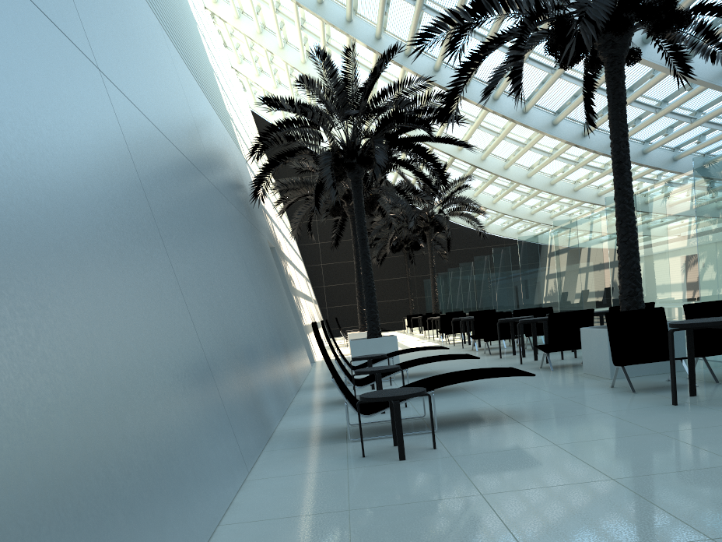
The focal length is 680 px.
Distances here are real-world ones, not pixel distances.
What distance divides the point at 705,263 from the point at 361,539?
6.99 metres

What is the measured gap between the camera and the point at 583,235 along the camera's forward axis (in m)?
14.1

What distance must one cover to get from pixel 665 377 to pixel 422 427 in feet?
11.8

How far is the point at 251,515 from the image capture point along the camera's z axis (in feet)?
13.4

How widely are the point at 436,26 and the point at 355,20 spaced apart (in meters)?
12.6

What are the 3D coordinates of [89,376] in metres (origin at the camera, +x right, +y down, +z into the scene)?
(-1.19, 0.46, 2.93)

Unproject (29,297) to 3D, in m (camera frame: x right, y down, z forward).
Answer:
(-1.29, 0.10, 2.68)

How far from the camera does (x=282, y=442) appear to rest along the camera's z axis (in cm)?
657

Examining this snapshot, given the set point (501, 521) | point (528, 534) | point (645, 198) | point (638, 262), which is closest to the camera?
point (528, 534)

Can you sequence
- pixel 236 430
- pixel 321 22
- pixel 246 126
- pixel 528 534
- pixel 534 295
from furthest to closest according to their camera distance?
1. pixel 246 126
2. pixel 321 22
3. pixel 534 295
4. pixel 236 430
5. pixel 528 534

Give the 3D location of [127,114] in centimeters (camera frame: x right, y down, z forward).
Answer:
(-191, -124, 587)

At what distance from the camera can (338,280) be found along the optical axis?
39.5 meters

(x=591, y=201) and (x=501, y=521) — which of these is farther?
(x=591, y=201)

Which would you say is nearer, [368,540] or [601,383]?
[368,540]

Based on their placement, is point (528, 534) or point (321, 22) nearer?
point (528, 534)

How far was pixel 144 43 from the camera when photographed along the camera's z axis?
8323 millimetres

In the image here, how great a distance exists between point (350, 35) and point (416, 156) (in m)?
6.78

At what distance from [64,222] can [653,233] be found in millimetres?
9703

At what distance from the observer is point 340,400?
945 centimetres

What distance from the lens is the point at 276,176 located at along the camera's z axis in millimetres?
39760

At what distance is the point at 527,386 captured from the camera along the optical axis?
28.8ft

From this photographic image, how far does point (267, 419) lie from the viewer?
7149mm

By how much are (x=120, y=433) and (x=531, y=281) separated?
1514 centimetres
